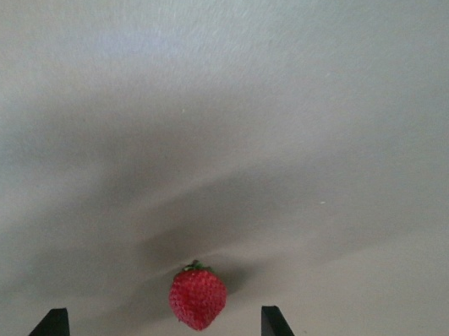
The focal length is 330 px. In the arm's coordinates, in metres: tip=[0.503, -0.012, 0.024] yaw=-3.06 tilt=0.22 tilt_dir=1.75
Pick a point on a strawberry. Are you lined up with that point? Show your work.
Strawberry: at (197, 297)
Where the gripper would land: (167, 271)
Error right in the image ≈ 0.018 m
Error up in the image ≈ -0.006 m
Image right, in the arm's axes = (cos(yaw), sin(yaw)) = (cos(-3.06), sin(-3.06)) = (-0.997, -0.082)
Image up, in the arm's axes = (-sin(yaw), cos(yaw)) = (0.082, -0.997)
Move = error right · image right + error up · image up = 0.018 · (-0.997, -0.082) + (-0.006) · (0.082, -0.997) = (-0.018, 0.005) m
Target = tip + move = (0.503, -0.012) + (-0.018, 0.005) = (0.485, -0.007) m
Length of the move = √((-0.018)² + 0.005²) = 0.019 m
Lined up (within 0.02 m)? 0.019 < 0.02, so yes
